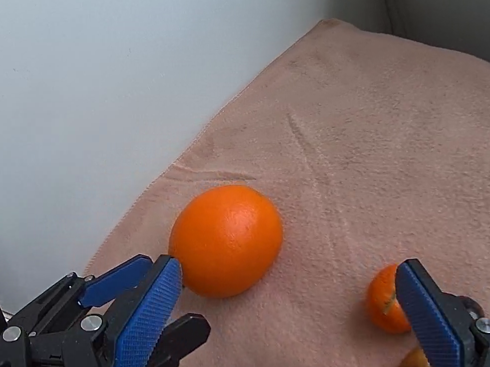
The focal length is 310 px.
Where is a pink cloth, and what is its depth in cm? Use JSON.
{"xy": [387, 150], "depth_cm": 20.9}
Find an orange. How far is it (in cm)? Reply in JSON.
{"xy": [226, 238], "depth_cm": 16.0}
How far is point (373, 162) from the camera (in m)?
0.21
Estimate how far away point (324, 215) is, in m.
0.20
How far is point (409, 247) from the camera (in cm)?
16.7
